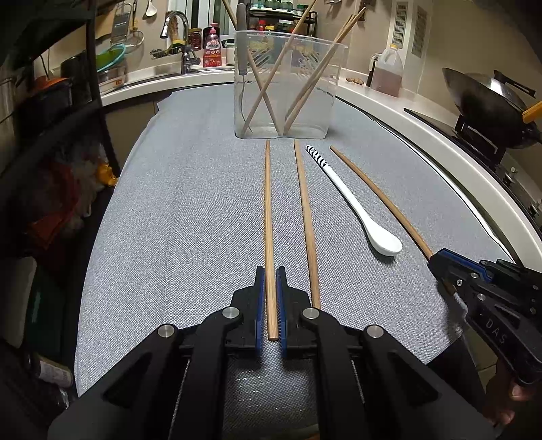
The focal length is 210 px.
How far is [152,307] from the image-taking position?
10.5 cm

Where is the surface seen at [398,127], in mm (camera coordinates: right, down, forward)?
(264, -194, 345)

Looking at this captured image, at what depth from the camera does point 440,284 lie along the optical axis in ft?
0.418

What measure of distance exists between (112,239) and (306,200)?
174 mm

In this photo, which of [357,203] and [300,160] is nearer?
[357,203]

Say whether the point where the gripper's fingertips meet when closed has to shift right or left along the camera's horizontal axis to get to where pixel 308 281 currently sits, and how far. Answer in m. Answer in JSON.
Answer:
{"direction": "right", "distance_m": 0.024}

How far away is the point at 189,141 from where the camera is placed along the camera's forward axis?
0.865 feet

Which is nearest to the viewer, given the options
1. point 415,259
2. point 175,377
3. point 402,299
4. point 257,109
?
point 175,377

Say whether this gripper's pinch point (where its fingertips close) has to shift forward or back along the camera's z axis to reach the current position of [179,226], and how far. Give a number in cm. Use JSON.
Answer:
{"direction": "forward", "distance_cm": 2.2}

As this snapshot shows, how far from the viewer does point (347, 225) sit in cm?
16.9

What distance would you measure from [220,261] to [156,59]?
52.15 inches

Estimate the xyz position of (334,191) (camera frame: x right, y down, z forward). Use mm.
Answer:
(63, -29, 201)

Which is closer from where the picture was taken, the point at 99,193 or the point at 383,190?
the point at 383,190

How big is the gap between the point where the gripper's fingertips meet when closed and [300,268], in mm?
21

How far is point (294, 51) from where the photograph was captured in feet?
0.652

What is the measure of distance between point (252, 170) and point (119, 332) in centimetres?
19.2

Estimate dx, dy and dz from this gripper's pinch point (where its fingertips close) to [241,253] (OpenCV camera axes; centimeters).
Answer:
(-2.1, -1.2, 1.1)

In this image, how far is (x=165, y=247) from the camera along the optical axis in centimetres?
13.7

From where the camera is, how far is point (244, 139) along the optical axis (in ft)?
0.895

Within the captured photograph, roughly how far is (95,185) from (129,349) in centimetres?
84.4

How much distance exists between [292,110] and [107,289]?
0.295 meters

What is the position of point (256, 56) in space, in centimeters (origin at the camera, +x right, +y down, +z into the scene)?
(-1.9, -20.4, 19.8)

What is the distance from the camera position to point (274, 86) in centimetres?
23.5

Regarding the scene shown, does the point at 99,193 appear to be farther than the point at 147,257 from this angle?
Yes

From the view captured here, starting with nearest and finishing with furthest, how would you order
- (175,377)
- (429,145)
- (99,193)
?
(175,377), (429,145), (99,193)

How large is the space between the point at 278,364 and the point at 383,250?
0.108 meters

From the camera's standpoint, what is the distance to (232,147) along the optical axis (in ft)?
0.829
